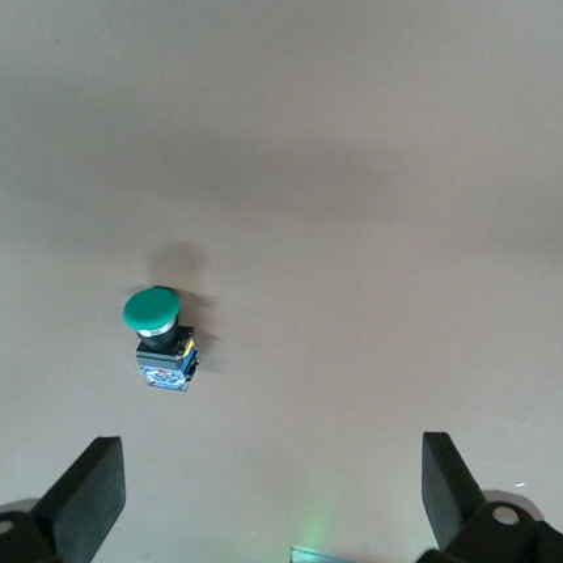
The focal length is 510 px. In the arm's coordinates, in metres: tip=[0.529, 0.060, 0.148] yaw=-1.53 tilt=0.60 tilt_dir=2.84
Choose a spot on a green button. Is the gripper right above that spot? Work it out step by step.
Green button: pixel (151, 308)
Where the gripper would land: (350, 198)
Offset right in the picture ≈ -0.131 m
Offset up in the picture ≈ -0.088 m
Picture right, in the arm's axes = (cos(yaw), sin(yaw)) = (cos(-1.53), sin(-1.53)) = (0.041, -0.999)
Picture up, in the arm's axes = (-sin(yaw), cos(yaw)) = (0.999, 0.041)
Move = offset right · picture right + offset up · picture up = -0.131 · (0.041, -0.999) + (-0.088) · (0.999, 0.041) = (-0.093, 0.127) m
New position = tip + move = (0.529, 0.060) + (-0.093, 0.127) = (0.436, 0.187) m
Distance to move = √((-0.093)² + 0.127²) = 0.157 m
Lined up (within 0.02 m)? 0.157 ≥ 0.02, so no
